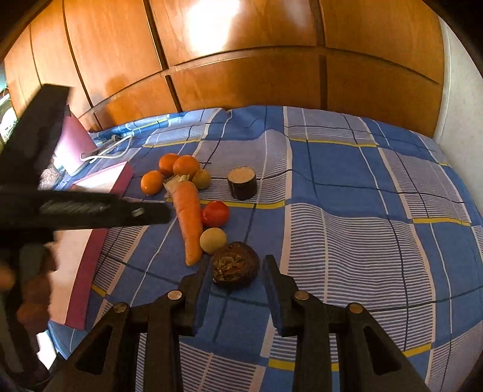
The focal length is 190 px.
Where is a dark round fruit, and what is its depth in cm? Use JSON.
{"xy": [236, 269], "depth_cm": 14.3}
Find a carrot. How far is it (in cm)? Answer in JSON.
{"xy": [189, 217], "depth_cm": 19.0}
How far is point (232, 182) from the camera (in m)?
0.212
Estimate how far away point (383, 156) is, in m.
0.233
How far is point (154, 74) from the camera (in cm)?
37.7
